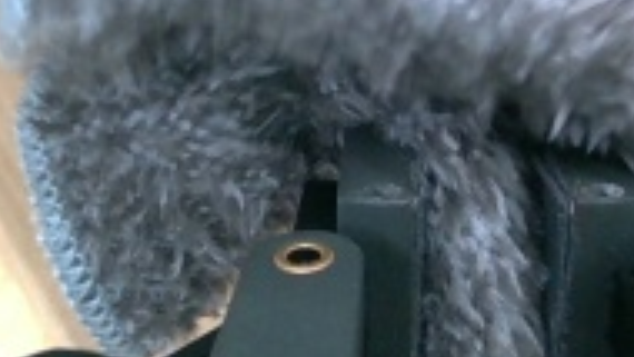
Operator: Camera-to-spot at <465, 338> range? I need it in cm. Just the number.
Robot: 8
Operator: distance between the spot at <418, 311> and the grey fuzzy cloth at <448, 115>? I need it in cm. Just the number.
Robot: 2
Operator: Estimate the true distance between the spot at <405, 85> and the spot at <392, 155>. I need it in cm. Just the number.
Robot: 1
Operator: What is the distance between the camera and the grey fuzzy cloth at <448, 115>? I need it in cm. Just the number.
Robot: 8
Operator: Depth estimate for the spot at <405, 85>, please. I need it in cm. Just the number.
Robot: 9
Operator: Find the depth of the spot at <395, 95>. I need it in cm. Just the number.
Robot: 9
Operator: Would the spot at <251, 128> be more than 23 centimetres from the camera in this shot?
Robot: No.
